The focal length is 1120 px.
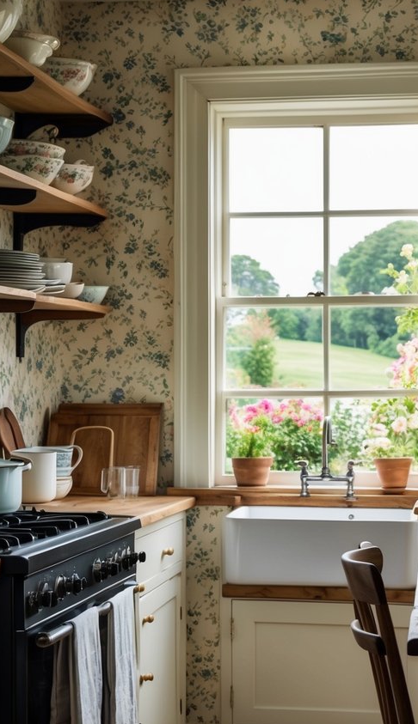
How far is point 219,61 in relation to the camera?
4.25m

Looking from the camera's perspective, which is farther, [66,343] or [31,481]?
[66,343]

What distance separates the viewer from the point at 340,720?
12.6 ft

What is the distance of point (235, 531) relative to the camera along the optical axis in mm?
3816

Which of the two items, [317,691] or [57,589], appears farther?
[317,691]

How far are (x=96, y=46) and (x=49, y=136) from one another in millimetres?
447

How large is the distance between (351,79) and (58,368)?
1.52 metres

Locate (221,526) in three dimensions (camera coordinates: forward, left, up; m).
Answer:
(4.09, -0.05, -0.61)

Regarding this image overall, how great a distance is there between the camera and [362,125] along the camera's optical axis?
4314 mm

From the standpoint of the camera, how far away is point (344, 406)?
428 centimetres

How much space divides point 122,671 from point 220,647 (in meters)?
1.06

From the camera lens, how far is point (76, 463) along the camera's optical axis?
3.74 metres

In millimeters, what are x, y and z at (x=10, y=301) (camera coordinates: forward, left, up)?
(3318, 586, 180)

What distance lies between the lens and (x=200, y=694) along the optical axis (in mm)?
4053

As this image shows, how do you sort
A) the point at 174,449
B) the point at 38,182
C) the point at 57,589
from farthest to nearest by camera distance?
the point at 174,449 > the point at 38,182 > the point at 57,589

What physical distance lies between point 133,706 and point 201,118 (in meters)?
2.19

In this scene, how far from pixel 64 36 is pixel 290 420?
1.70m

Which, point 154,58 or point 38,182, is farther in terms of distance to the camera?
point 154,58

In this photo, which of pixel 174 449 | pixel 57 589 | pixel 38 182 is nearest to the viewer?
pixel 57 589

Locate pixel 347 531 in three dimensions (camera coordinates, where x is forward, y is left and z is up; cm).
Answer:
(373, -46, -57)

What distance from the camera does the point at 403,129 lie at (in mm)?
4298

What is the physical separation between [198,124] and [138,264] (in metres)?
0.57

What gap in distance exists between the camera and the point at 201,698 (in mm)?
4052
